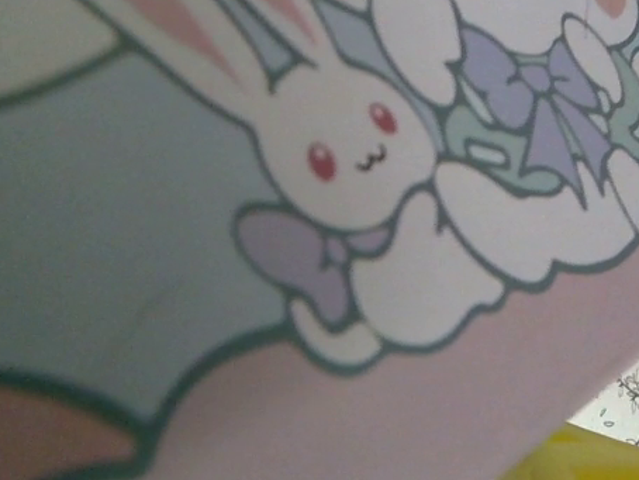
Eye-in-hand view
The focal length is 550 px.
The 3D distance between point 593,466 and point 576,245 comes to 29 millimeters.
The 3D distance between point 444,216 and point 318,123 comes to 14 millimeters.
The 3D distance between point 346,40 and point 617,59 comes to 39 millimeters.
